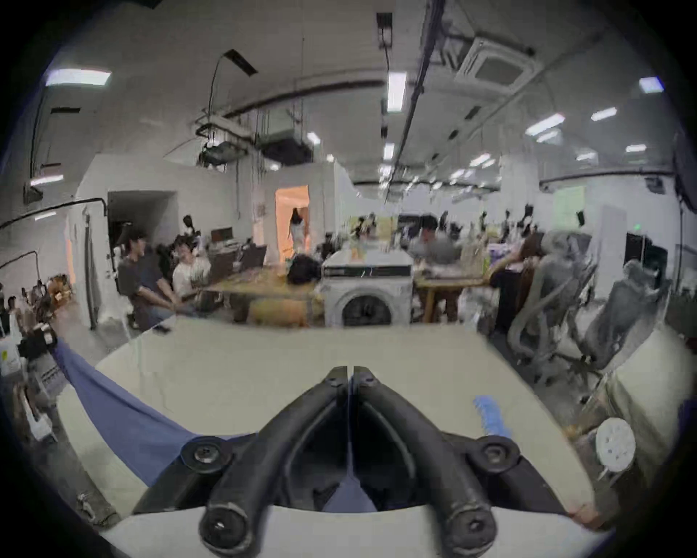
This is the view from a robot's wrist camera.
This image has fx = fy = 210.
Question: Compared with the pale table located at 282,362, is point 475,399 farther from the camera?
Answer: Nope

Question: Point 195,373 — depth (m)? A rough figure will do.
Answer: Around 0.69 m

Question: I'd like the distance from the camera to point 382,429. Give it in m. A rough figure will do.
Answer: Around 0.06 m

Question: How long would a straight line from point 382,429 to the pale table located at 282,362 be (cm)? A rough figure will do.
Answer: Around 93 cm

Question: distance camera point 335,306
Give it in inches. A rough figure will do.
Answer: Around 52 in

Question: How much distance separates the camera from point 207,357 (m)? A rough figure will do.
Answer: Around 0.82 m

